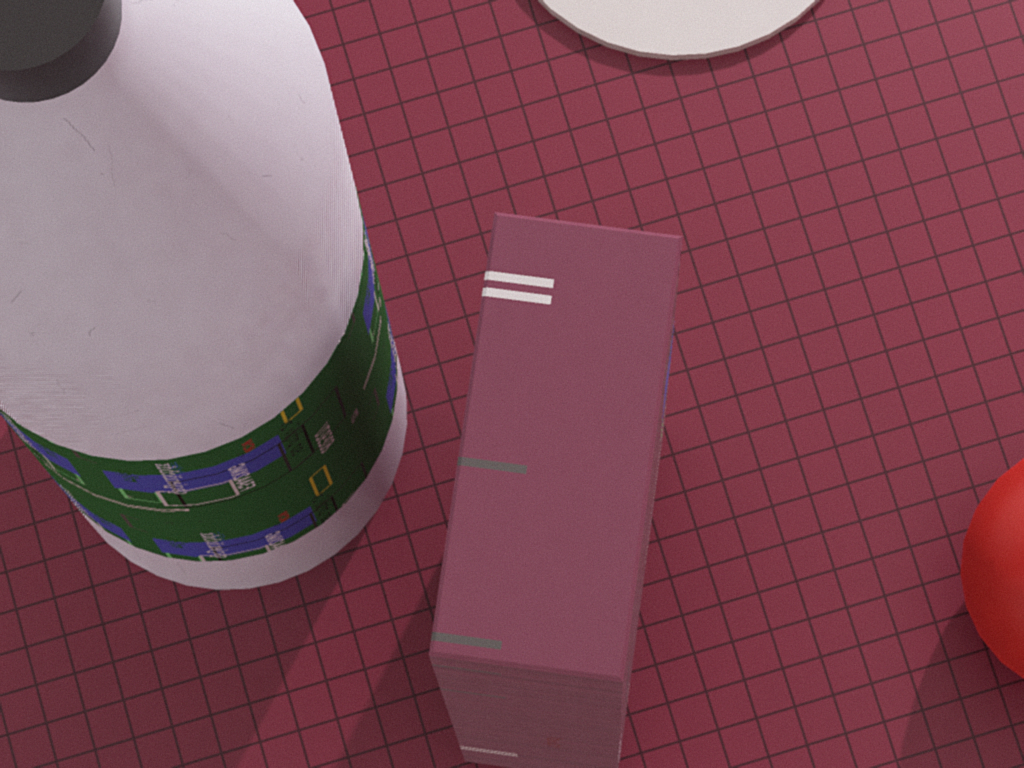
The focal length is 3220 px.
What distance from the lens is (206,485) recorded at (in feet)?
2.21

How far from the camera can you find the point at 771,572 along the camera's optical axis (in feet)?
2.60

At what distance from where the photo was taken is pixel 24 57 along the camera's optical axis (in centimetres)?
49.9

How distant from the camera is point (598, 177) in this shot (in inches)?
32.13

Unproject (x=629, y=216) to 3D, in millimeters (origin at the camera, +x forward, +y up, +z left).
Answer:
(814, 42, -30)

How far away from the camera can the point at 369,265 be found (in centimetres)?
67.0

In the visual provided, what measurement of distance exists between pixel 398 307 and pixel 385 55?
2.63 inches

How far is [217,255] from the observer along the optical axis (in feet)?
1.83

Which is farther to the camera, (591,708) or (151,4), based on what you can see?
(591,708)

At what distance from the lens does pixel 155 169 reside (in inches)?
21.21

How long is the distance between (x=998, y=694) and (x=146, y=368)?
290 millimetres

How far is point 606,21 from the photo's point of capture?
821 millimetres

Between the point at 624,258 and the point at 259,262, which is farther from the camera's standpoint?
the point at 624,258

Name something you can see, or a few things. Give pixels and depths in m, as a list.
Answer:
- box [555, 492]: 0.617 m

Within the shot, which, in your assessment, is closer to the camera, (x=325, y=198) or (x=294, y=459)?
(x=325, y=198)

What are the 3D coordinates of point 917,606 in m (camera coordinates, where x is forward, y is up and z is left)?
(0.789, -0.055, -0.099)

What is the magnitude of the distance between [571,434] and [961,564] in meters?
0.18

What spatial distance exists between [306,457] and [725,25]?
19.4 cm
